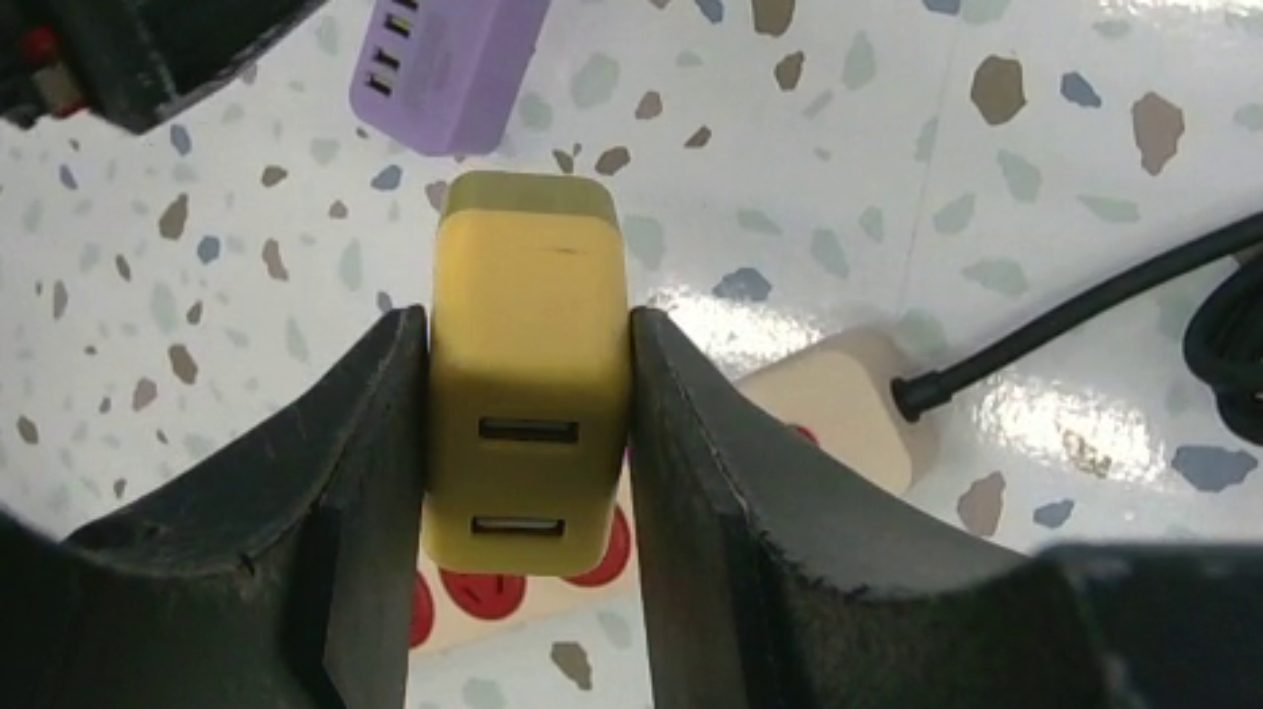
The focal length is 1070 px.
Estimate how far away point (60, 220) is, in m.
0.531
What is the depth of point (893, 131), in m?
0.313
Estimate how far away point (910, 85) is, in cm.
30.9
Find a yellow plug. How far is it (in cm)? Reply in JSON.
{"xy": [531, 312], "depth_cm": 13.5}
